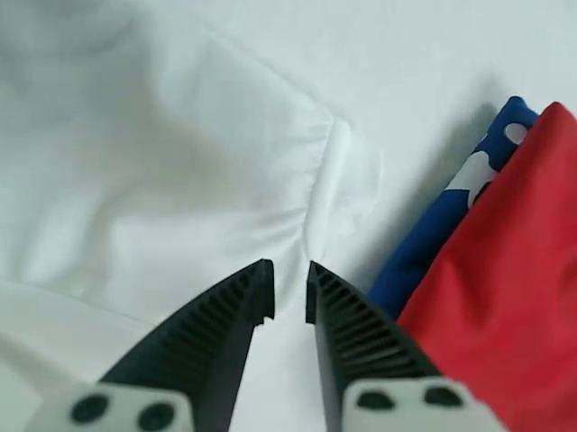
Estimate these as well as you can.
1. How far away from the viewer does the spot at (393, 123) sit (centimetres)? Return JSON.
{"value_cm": 19.1}
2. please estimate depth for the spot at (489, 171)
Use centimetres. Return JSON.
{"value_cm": 18.4}
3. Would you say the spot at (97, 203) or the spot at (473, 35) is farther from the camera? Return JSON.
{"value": "spot at (473, 35)"}
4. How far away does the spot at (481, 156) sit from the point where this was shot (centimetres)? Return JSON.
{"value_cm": 18.8}
